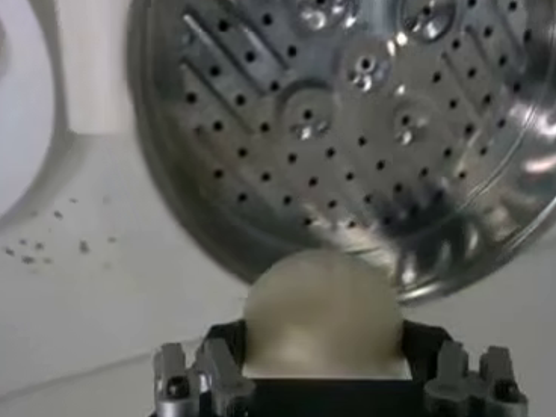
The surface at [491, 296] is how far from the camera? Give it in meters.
Approximately 0.55 m.
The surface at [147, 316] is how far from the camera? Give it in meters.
Approximately 0.56 m.
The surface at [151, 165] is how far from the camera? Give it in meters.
Approximately 0.27 m.
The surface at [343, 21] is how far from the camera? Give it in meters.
Approximately 0.32 m.
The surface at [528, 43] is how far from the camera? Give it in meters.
Approximately 0.34 m.
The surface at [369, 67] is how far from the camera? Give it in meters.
Approximately 0.33 m.
